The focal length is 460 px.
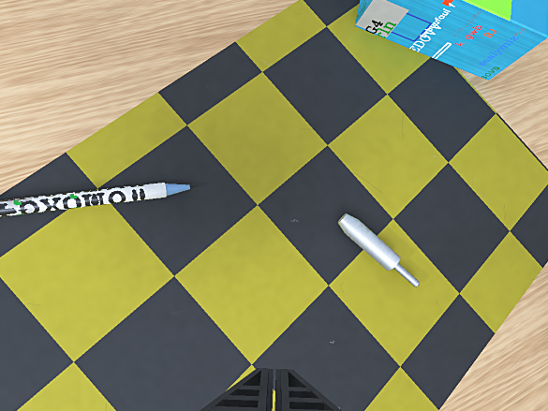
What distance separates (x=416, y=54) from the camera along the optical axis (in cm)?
30.4

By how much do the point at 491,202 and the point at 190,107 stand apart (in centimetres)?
19.3

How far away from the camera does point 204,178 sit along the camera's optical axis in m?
0.241

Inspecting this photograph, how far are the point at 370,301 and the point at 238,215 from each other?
0.086m

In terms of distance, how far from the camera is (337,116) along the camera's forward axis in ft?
0.900

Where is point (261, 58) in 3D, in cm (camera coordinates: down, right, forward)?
(-8.7, -0.7, 27.1)

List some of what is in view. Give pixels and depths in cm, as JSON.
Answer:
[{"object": "pen", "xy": [73, 200], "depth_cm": 21.3}, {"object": "plug", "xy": [374, 246], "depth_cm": 24.7}]

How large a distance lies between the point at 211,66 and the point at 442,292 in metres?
0.184

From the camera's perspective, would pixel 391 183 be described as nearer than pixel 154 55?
No

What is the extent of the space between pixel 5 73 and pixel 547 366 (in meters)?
0.338

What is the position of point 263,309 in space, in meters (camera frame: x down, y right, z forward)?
(0.053, -0.005, 0.232)

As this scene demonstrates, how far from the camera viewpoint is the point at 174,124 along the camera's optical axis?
0.245 m

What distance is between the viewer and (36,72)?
9.13 inches

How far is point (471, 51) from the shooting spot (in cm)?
29.4

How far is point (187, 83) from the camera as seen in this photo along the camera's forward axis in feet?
0.830

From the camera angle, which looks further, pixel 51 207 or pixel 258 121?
pixel 258 121

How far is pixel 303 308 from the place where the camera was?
0.779 ft

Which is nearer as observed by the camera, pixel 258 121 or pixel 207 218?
pixel 207 218
